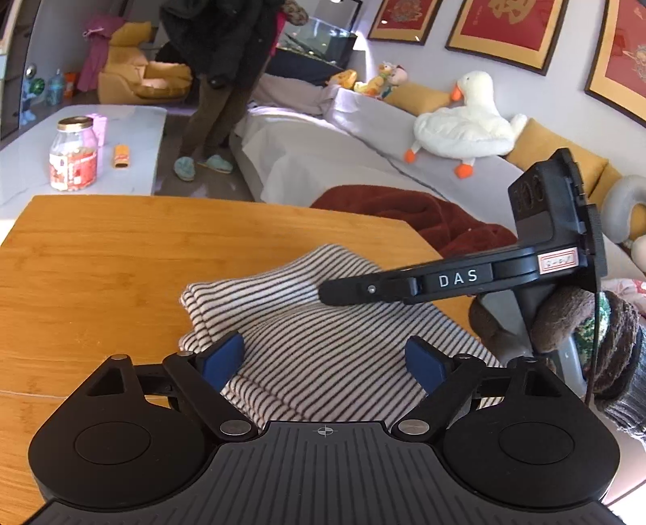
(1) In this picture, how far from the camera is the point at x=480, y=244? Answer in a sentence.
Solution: Its depth is about 0.51 m.
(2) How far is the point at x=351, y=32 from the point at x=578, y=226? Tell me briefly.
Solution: Just about 2.83 m.
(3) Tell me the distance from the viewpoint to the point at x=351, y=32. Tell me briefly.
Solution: Close to 2.08 m.
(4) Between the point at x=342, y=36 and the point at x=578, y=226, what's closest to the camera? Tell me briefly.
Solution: Going with the point at x=578, y=226.
